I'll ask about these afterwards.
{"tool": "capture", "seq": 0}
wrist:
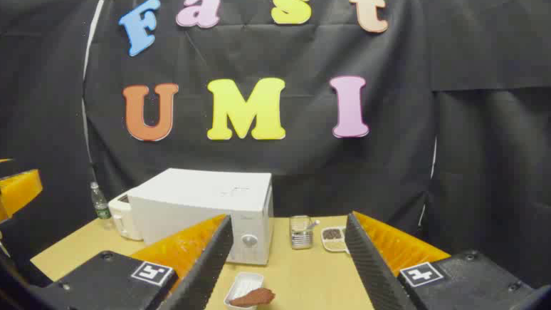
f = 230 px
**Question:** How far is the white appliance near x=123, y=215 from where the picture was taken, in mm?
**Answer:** 635mm.

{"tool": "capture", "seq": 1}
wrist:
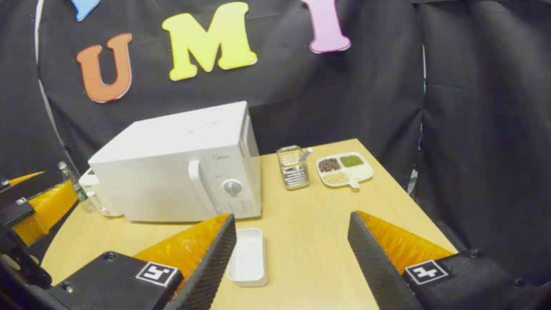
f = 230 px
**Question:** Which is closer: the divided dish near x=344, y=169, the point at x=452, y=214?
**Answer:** The divided dish near x=344, y=169.

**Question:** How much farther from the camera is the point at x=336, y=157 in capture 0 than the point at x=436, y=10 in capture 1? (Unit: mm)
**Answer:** 465mm.

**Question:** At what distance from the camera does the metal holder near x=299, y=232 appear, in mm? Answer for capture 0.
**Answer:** 744mm.

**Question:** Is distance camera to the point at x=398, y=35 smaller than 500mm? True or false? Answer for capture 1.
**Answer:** False.

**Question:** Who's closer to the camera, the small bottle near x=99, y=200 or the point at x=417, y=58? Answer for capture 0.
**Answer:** The small bottle near x=99, y=200.

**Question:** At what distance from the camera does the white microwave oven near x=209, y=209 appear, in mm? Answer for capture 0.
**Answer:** 562mm.

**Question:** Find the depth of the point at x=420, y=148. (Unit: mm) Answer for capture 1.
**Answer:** 971mm.

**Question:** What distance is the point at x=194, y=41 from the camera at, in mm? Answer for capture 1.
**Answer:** 765mm.

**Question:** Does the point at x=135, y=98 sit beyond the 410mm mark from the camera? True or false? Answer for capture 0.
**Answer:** True.

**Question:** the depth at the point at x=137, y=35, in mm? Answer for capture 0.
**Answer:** 876mm.

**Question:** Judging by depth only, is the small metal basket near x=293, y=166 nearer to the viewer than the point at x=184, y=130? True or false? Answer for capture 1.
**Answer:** False.

